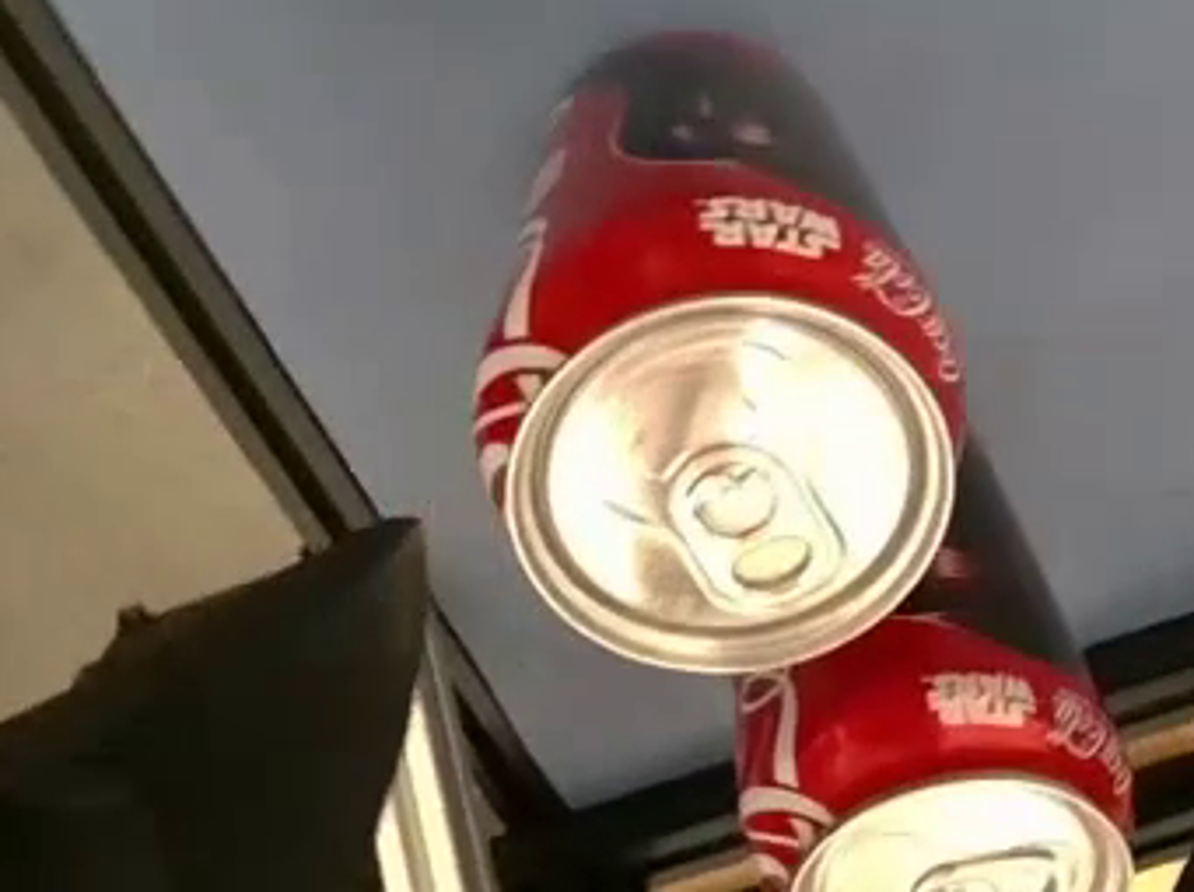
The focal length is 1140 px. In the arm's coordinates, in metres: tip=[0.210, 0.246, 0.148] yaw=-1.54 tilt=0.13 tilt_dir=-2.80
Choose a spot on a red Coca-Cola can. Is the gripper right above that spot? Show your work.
Red Coca-Cola can: at (719, 386)
Spot straight below the gripper: (811, 435)
Error right in the picture ≈ -0.011 m
Error up in the picture ≈ 0.006 m
Picture right, in the arm's axes = (cos(yaw), sin(yaw)) = (cos(-1.54), sin(-1.54)) = (0.031, -1.000)
Picture up, in the arm's axes = (-sin(yaw), cos(yaw)) = (1.000, 0.031)
Move = error right · picture right + error up · picture up = -0.011 · (0.031, -1.000) + 0.006 · (1.000, 0.031) = (0.006, 0.011) m
Goal = tip + move = (0.210, 0.246) + (0.006, 0.011) = (0.216, 0.257) m
Distance to move = √(0.006² + 0.011²) = 0.013 m
Lined up (within 0.02 m)? 0.013 < 0.02, so yes
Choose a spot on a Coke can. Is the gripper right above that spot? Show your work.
Coke can: at (936, 781)
Spot straight below the gripper: (811, 435)
Error right in the picture ≈ 0.020 m
Error up in the picture ≈ -0.058 m
Picture right, in the arm's axes = (cos(yaw), sin(yaw)) = (cos(-1.54), sin(-1.54)) = (0.031, -1.000)
Picture up, in the arm's axes = (-sin(yaw), cos(yaw)) = (1.000, 0.031)
Move = error right · picture right + error up · picture up = 0.020 · (0.031, -1.000) + (-0.058) · (1.000, 0.031) = (-0.057, -0.022) m
Goal = tip + move = (0.210, 0.246) + (-0.057, -0.022) = (0.153, 0.224) m
Distance to move = √((-0.057)² + (-0.022)²) = 0.061 m
Lined up (within 0.02 m)? 0.061 ≥ 0.02, so no
